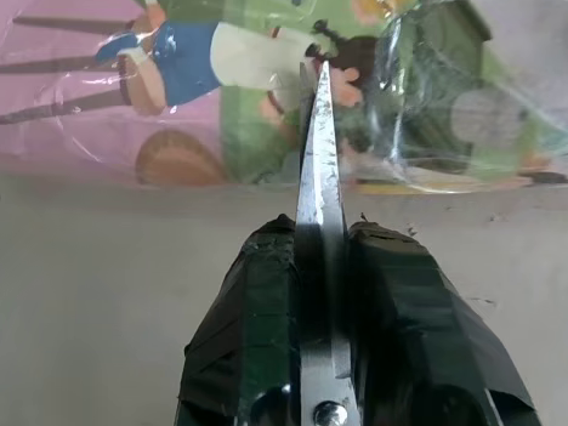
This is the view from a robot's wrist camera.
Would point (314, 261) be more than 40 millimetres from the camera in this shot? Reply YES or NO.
YES
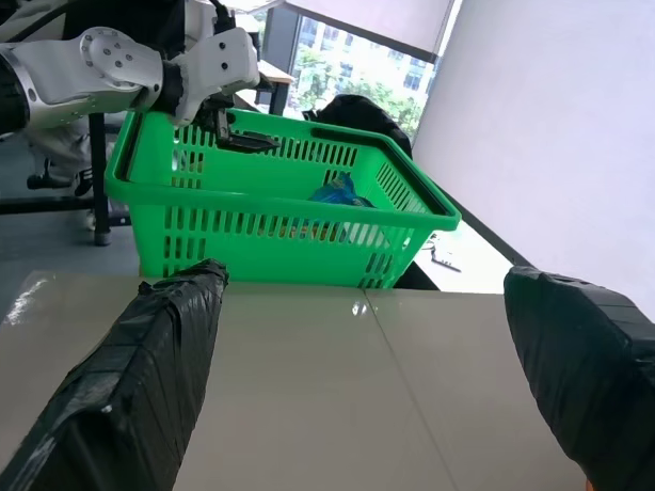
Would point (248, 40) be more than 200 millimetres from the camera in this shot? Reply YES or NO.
YES
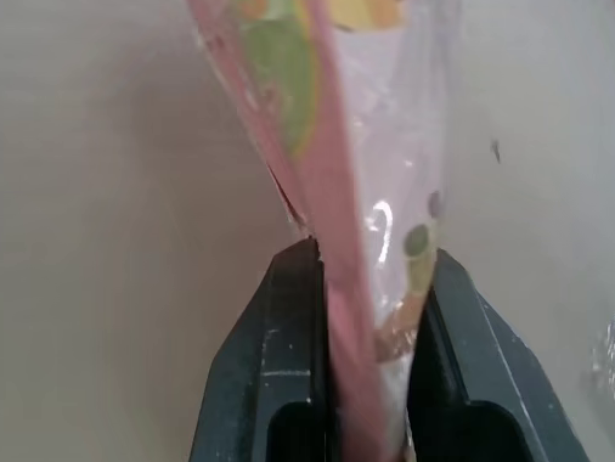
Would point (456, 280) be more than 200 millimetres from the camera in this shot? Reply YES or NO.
NO
